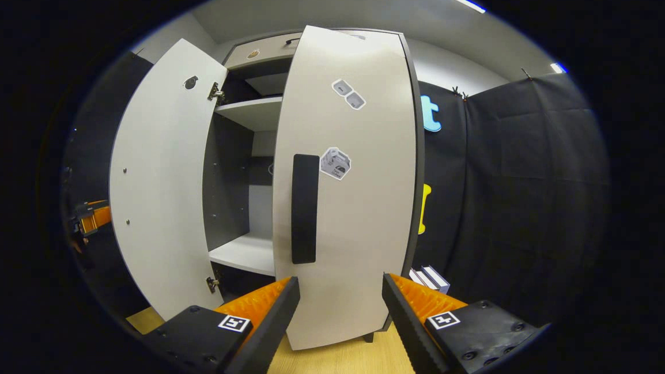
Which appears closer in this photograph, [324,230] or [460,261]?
[324,230]

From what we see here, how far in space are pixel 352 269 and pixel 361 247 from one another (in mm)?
51

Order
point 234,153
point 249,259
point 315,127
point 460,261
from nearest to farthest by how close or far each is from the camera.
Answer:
point 315,127 → point 249,259 → point 234,153 → point 460,261

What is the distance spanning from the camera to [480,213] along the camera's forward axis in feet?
2.697

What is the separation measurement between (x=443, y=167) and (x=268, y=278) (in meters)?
1.109

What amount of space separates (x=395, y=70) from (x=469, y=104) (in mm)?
1052

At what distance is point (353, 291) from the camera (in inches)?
12.05

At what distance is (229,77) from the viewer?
1.303 ft

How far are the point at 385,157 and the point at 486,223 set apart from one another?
96.6cm

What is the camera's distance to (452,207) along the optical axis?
93.7 centimetres

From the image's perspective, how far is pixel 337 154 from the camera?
0.948ft

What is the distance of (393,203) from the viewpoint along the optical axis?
1.043ft

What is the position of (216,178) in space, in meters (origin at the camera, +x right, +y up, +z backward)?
(-0.328, 0.030, -0.448)

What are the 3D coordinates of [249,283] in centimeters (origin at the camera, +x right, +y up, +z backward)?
(-31.9, -41.0, -55.2)

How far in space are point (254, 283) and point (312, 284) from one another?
43.5 cm

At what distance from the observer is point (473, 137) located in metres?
0.882

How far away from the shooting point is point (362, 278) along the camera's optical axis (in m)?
0.309

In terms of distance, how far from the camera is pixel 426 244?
0.940 meters

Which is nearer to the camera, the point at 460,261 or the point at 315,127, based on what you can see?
the point at 315,127

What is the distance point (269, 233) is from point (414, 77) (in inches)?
28.32

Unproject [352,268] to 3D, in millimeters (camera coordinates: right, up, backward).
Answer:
(37, -168, -303)

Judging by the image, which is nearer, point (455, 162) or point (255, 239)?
point (255, 239)

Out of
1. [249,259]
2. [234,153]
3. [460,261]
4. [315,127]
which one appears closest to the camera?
[315,127]
